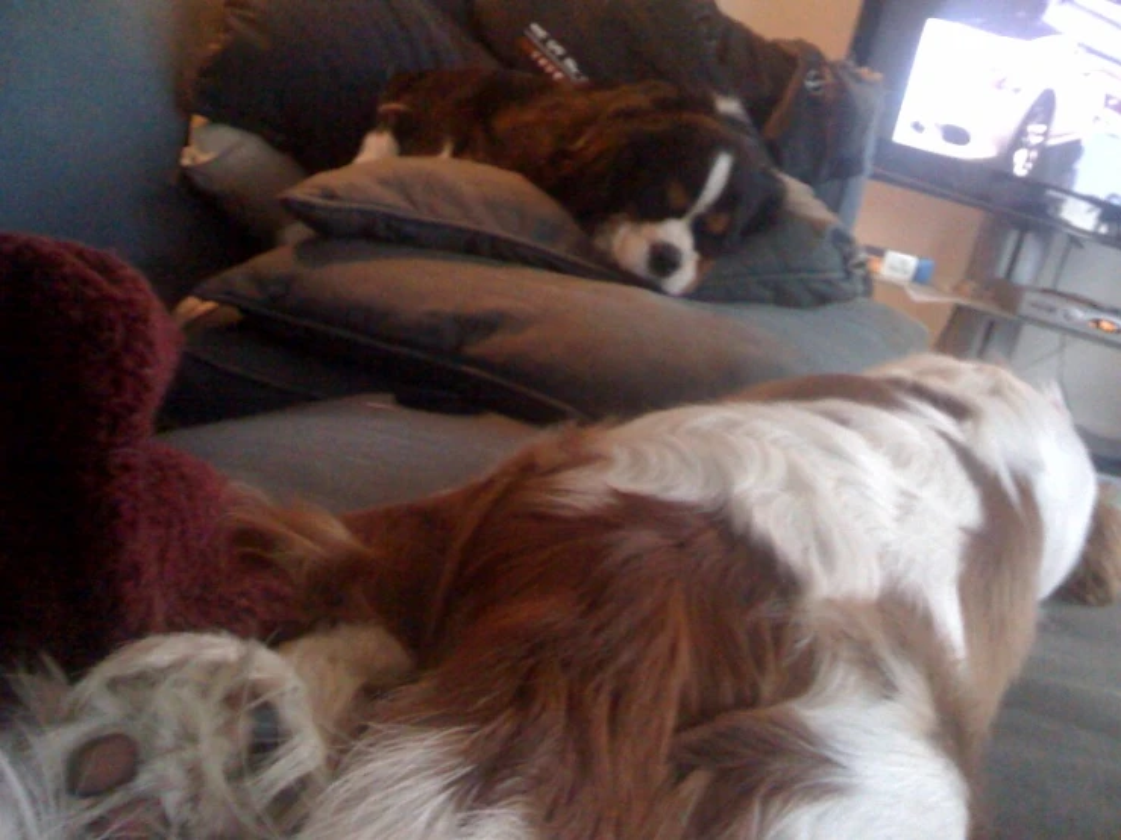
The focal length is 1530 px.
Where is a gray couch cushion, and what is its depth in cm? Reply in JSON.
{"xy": [536, 329], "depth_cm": 106.6}
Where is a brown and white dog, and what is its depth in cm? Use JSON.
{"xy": [599, 159], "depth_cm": 143.1}
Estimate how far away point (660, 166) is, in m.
1.493
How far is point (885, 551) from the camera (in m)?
0.730
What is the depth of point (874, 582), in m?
0.715
